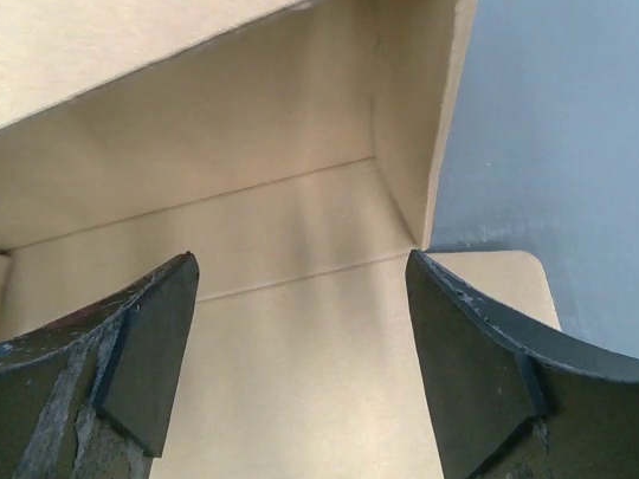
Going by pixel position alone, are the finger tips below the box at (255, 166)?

yes

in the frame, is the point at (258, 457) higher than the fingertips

no

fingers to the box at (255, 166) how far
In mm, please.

about 109 millimetres

